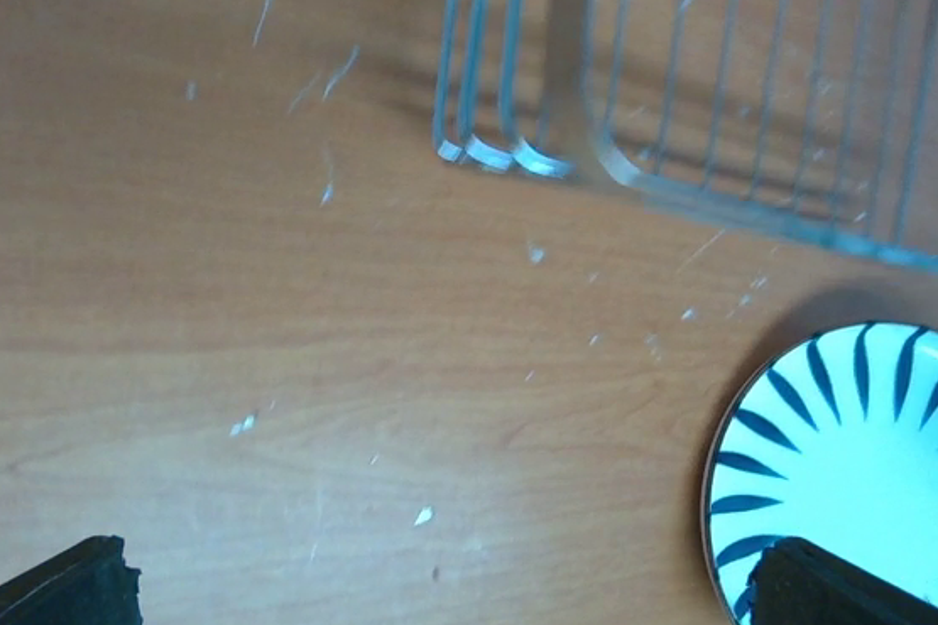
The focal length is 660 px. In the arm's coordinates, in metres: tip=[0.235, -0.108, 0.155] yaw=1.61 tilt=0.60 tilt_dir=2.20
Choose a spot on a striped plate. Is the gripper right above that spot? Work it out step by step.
Striped plate: pixel (849, 450)
Spot straight below the gripper: (232, 402)
Offset right in the picture ≈ 0.330 m
Offset up in the picture ≈ -0.060 m
Picture right, in the arm's axes = (cos(yaw), sin(yaw)) = (cos(1.61), sin(1.61)) = (-0.039, 0.999)
Picture up, in the arm's axes = (-sin(yaw), cos(yaw)) = (-0.999, -0.039)
Move = offset right · picture right + offset up · picture up = 0.330 · (-0.039, 0.999) + (-0.060) · (-0.999, -0.039) = (0.047, 0.332) m
Goal = tip + move = (0.235, -0.108) + (0.047, 0.332) = (0.282, 0.224) m
Distance to move = √(0.047² + 0.332²) = 0.335 m
Lined up (within 0.02 m)? 0.335 ≥ 0.02, so no
